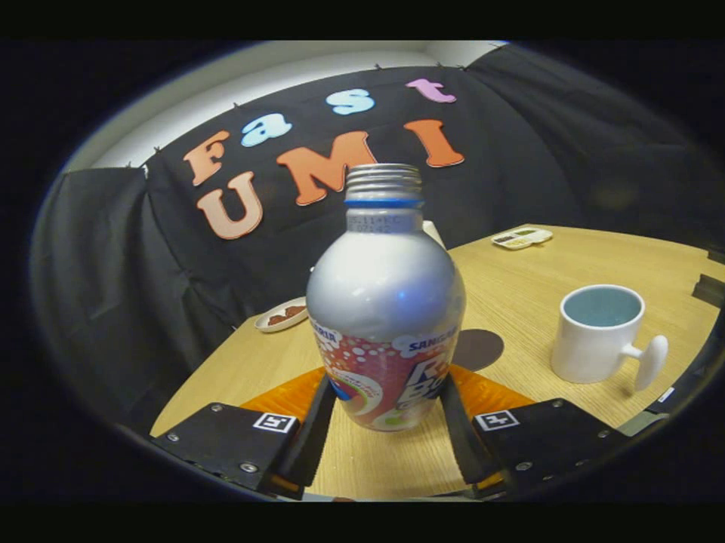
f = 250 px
Q1. i need the depth for the dark round coaster seen at (479, 348)
[centimetres] A rough figure will do.
A1. 27cm

Q2. i need the depth for the desk seen at (539, 278)
[centimetres] A rough figure will do.
A2. 35cm

Q3. i need the depth for the small tray seen at (522, 237)
[centimetres] A rough figure will do.
A3. 55cm

